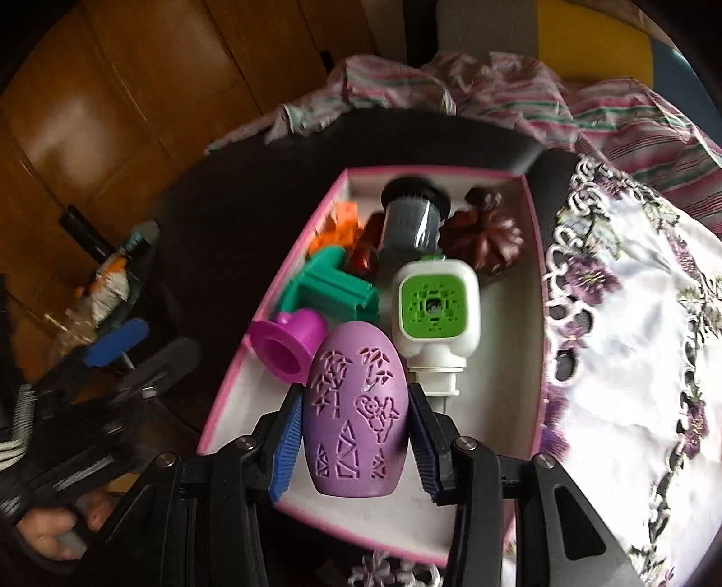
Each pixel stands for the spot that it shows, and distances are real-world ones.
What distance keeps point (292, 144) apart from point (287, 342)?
1.529ft

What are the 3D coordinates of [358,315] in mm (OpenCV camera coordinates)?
(2, 0, 176)

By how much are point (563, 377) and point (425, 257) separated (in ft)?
0.415

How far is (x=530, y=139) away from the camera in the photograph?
0.992 feet

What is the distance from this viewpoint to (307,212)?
1.012 ft

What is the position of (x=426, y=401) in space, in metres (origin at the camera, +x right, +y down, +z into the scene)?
(0.028, 0.033, 0.101)

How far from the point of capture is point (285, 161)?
1.363 feet

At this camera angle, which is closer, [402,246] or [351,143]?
[402,246]

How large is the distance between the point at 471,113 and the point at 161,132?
926 mm

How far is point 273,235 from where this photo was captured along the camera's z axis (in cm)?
30.2

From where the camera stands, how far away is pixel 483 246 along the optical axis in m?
0.166

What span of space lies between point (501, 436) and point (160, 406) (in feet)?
0.951

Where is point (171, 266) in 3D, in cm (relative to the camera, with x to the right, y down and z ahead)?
(-27.3, -7.3, 34.4)

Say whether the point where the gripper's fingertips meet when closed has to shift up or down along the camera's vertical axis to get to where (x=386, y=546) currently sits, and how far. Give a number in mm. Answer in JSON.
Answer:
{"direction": "down", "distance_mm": 80}

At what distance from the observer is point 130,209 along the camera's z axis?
26.03 inches

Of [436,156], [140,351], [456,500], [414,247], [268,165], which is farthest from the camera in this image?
[268,165]

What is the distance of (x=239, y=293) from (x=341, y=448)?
0.713 ft

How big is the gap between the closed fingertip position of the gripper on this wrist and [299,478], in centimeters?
8.2

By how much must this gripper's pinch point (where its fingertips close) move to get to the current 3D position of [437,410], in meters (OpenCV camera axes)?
(0.049, 0.021, 0.027)

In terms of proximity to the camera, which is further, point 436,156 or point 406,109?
point 406,109

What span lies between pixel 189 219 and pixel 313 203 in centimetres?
27.1

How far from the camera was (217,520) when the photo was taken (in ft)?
0.145

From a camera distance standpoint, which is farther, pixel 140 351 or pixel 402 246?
pixel 140 351

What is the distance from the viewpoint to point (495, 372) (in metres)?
0.157

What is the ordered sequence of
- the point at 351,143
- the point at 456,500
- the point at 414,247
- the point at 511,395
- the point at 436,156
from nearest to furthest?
1. the point at 456,500
2. the point at 511,395
3. the point at 414,247
4. the point at 436,156
5. the point at 351,143

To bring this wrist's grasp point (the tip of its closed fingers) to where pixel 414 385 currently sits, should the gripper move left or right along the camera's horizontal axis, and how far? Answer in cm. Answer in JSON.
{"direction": "right", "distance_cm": 2.4}

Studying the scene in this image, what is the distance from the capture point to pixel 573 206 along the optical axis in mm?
209
